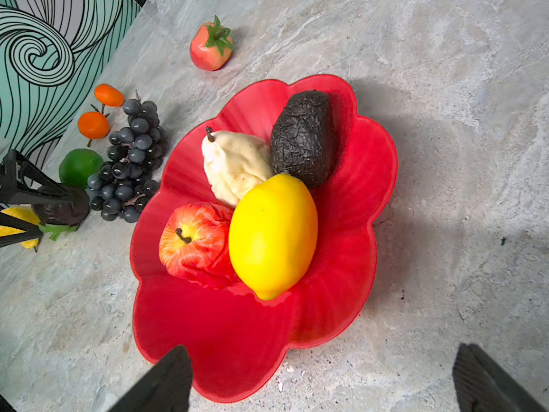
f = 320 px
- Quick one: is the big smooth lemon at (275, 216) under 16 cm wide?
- Yes.
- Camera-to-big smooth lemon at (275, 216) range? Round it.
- Approximately 23 cm.
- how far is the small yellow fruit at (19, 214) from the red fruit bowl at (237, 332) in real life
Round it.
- About 37 cm.
